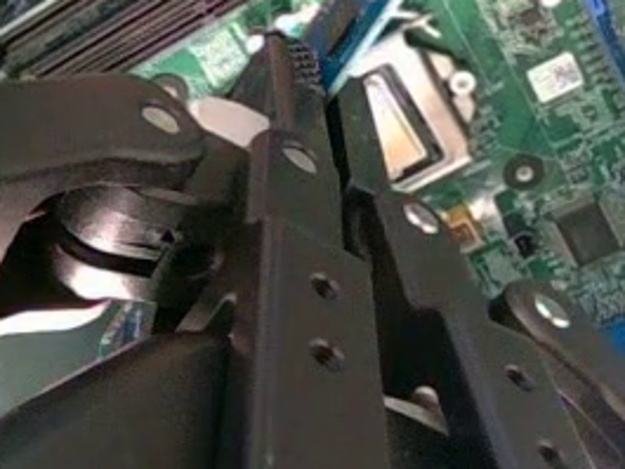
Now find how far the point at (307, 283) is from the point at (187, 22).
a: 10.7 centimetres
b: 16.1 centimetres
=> b: 16.1 centimetres
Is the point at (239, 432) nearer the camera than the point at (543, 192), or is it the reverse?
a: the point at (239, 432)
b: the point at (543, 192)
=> a: the point at (239, 432)
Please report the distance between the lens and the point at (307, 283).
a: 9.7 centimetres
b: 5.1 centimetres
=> a: 9.7 centimetres
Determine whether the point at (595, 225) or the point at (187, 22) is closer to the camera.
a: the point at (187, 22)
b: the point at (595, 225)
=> a: the point at (187, 22)
